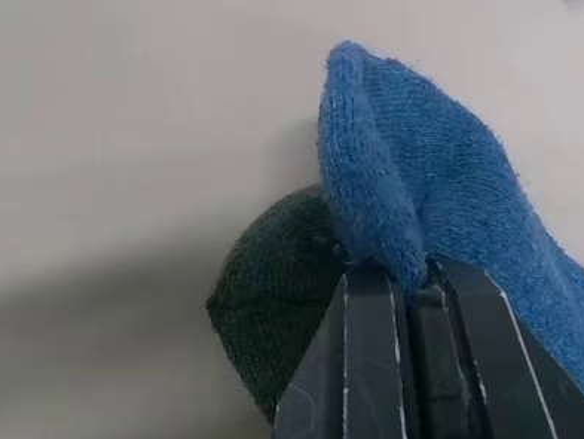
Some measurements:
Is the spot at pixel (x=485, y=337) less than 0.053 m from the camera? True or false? False
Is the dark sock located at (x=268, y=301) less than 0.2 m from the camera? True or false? True
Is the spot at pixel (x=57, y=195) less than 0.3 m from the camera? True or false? True
